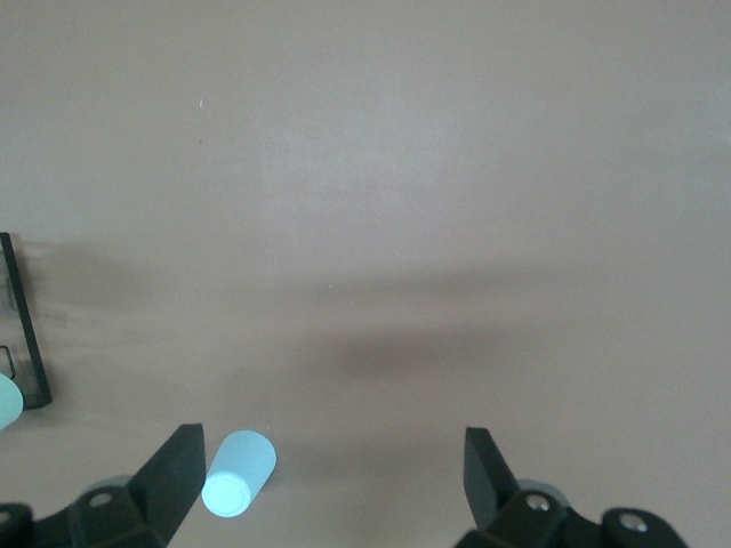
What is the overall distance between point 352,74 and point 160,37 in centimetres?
22.5

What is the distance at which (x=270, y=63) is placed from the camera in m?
0.504

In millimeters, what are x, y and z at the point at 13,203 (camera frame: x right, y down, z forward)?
(-434, -88, 535)

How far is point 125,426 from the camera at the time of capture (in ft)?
1.886

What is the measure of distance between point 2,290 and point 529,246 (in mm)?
655

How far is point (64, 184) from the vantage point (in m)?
0.530

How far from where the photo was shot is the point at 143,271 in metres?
0.544

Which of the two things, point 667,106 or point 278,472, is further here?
point 278,472

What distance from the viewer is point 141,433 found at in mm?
575

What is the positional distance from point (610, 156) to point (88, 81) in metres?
0.615

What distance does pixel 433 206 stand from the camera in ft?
1.717

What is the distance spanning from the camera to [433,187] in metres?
0.520

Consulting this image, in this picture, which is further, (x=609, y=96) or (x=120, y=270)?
(x=120, y=270)

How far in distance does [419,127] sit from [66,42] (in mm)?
419

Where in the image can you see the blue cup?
[239,475]

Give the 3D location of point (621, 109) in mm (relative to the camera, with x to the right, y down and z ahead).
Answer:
(290, -191, 502)

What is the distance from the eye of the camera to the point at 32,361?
56.0 cm

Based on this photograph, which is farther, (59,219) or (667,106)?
(59,219)
